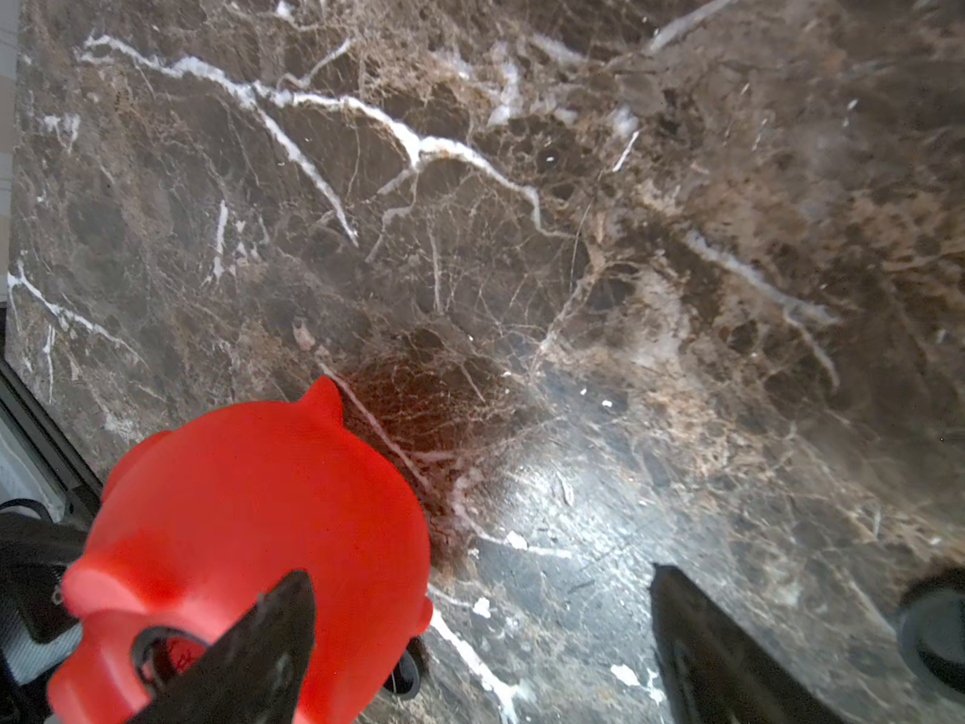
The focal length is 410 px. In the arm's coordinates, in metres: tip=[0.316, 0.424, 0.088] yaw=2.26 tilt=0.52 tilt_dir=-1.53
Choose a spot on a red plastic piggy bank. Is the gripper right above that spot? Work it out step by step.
Red plastic piggy bank: at (248, 496)
Where the gripper would land: (561, 470)
Gap right in the image: about -0.079 m
Gap up in the image: about 0.006 m, ignoring height (the point only appears below the landing spot because of the viewpoint)
Image right, in the arm's axes = (cos(yaw), sin(yaw)) = (cos(2.26), sin(2.26)) = (-0.636, 0.772)
Image up, in the arm's axes = (-sin(yaw), cos(yaw)) = (-0.772, -0.636)
Move = gap right * image right + gap up * image up = -0.079 * (-0.636, 0.772) + 0.006 * (-0.772, -0.636) = (0.046, -0.065) m
Target = tip + move = (0.316, 0.424) + (0.046, -0.065) = (0.362, 0.359) m
Length of the move = sqrt(0.046^2 + (-0.065)^2) = 0.080 m
Lined up (within 0.02 m)? 0.080 >= 0.02, so no
